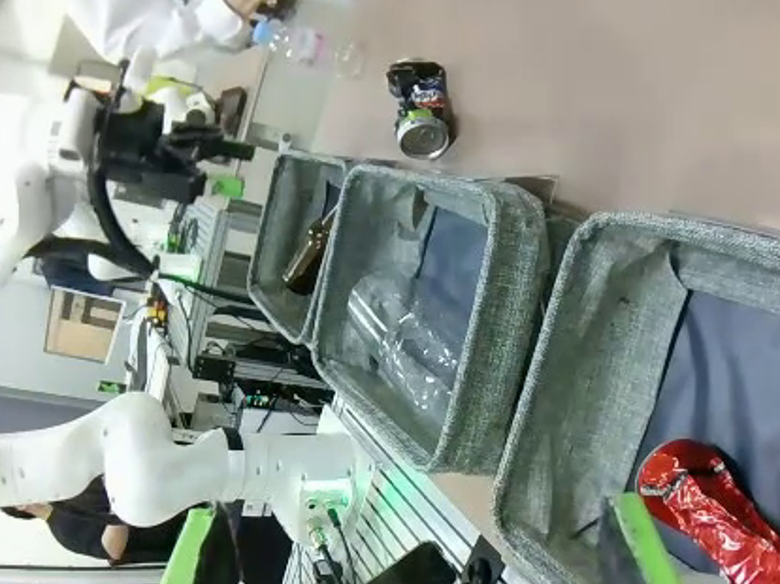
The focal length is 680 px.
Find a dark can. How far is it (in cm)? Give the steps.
Position in the image: (424, 127)
Opposite edges: (398, 113), (448, 104)
Span in the image = sqrt((448 - 398)^2 + (113 - 104)^2) = 51 px
Actual span: about 5.6 cm
Depth = focal length * actual span / span in the image = 680 * 5.6 / 51 = 74.7 cm
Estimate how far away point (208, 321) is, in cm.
240.9
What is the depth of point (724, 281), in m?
0.384
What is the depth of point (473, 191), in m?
0.485
